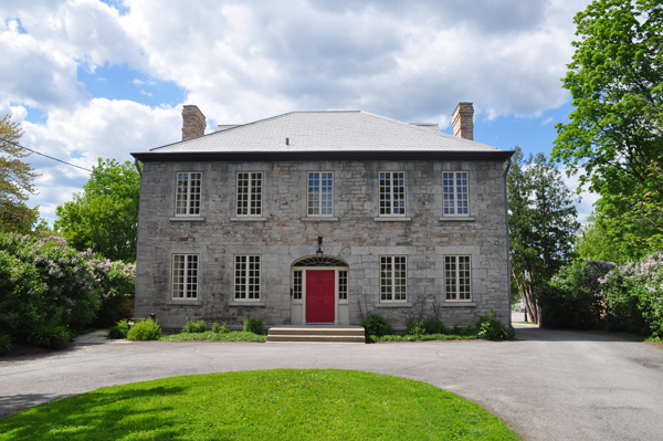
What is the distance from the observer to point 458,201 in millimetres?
17266

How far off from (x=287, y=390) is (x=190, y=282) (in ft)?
37.0

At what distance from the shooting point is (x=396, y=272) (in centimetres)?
1680

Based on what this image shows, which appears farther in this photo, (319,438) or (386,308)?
(386,308)

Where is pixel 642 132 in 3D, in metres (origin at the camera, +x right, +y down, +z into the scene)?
(12.79, -3.63, 17.06)

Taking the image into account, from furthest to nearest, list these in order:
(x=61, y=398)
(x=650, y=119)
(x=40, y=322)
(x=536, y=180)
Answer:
(x=536, y=180) > (x=650, y=119) > (x=40, y=322) > (x=61, y=398)

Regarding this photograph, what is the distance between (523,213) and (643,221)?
10681 mm

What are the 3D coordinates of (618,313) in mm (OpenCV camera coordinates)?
(12489, 4043, 18078)

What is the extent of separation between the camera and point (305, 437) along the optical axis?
206 inches

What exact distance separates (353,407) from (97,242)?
3013cm

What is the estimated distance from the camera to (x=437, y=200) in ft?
56.0

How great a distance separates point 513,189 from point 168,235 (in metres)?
21.4

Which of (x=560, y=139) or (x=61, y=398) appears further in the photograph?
(x=560, y=139)

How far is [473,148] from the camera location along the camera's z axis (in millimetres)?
17234

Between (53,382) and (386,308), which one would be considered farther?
(386,308)

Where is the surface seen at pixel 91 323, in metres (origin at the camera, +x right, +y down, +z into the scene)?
(-10.56, 4.51, 18.23)

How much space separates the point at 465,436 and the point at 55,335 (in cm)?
1275

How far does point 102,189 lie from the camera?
36.0 m

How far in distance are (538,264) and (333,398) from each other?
23192mm

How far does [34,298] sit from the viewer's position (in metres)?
13.1

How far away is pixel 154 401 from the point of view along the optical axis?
6.48 m

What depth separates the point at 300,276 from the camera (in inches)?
672

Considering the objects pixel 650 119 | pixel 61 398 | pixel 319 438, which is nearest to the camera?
pixel 319 438
